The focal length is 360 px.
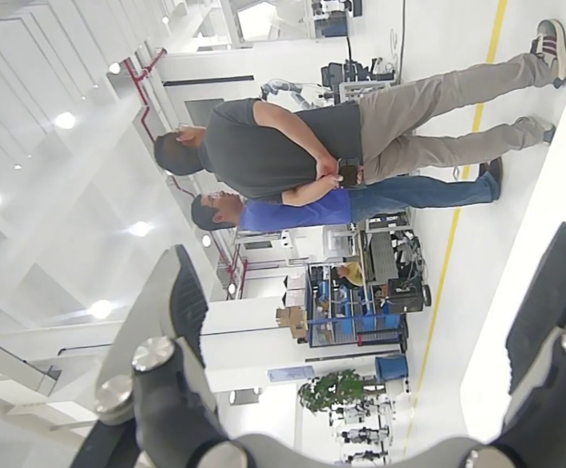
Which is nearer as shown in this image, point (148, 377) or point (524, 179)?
point (148, 377)

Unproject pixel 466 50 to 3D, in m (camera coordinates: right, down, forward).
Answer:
(1.199, -1.201, 2.075)

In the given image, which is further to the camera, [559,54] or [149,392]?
[559,54]

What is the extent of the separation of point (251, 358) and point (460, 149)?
5.365 meters

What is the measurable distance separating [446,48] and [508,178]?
133.5 cm

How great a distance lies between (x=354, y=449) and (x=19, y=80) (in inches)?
269.23

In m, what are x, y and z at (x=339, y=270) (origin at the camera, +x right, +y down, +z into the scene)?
(0.865, 0.510, 5.099)

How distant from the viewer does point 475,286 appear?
238.8 cm

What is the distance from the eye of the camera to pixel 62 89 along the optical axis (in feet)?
10.663

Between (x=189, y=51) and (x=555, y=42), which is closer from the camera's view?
(x=555, y=42)

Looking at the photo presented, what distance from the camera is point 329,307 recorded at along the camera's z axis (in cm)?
555.1

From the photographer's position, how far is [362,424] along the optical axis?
6359 mm

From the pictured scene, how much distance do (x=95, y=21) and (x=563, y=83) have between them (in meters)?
3.734

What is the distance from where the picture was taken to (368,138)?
138.7 centimetres

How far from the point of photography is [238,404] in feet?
23.105

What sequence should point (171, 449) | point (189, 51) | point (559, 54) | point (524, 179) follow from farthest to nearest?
1. point (189, 51)
2. point (524, 179)
3. point (559, 54)
4. point (171, 449)

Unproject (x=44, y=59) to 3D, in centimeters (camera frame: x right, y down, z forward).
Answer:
(-171.1, -131.3, 309.4)

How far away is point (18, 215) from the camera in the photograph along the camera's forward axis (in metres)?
3.815

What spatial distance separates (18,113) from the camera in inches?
115.91

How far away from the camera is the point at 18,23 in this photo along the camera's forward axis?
113.33 inches

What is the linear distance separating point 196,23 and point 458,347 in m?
5.661

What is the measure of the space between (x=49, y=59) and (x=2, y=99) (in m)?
0.524

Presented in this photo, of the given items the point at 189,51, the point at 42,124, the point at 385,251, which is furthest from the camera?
the point at 189,51
